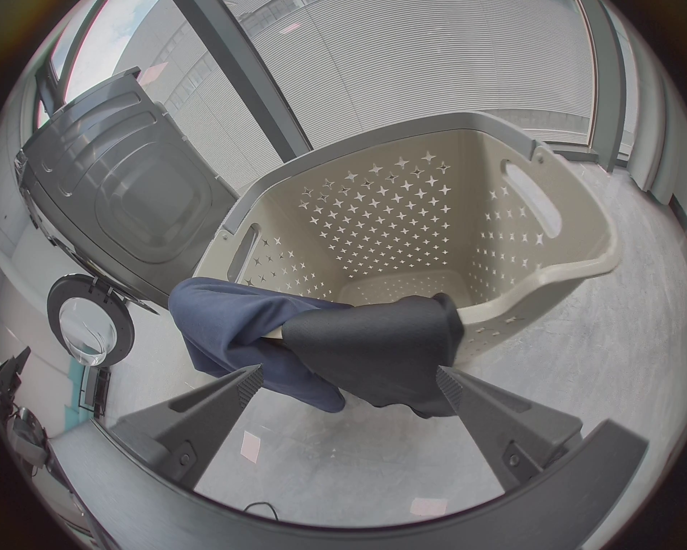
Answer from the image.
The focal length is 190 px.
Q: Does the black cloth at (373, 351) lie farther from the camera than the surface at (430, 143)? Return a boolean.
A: False
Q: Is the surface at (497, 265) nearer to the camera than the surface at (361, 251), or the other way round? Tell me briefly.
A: The surface at (497, 265), I think.
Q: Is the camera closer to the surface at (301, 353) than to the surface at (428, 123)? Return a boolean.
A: True
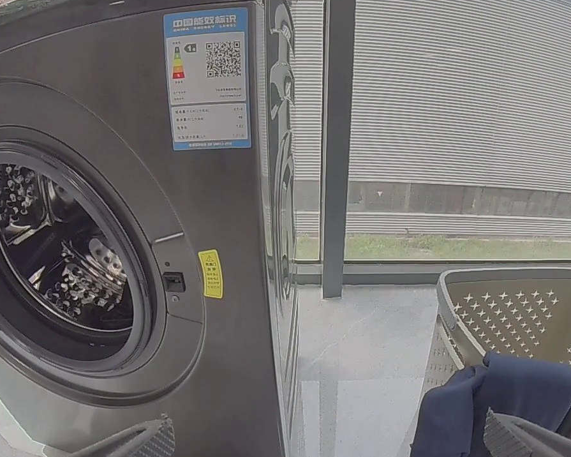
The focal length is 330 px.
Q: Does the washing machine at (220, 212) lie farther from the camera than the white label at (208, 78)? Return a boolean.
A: True
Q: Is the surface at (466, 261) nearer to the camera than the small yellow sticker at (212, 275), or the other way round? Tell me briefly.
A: The small yellow sticker at (212, 275), I think.
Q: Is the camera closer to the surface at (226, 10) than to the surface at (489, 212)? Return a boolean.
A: True
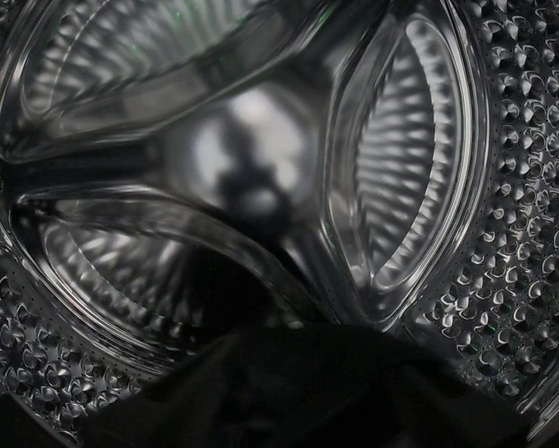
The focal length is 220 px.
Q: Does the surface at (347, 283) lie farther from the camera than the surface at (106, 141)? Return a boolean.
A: True
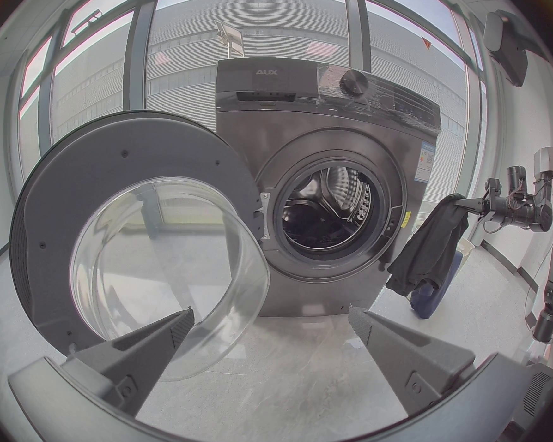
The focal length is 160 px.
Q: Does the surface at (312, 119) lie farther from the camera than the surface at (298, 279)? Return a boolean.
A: False
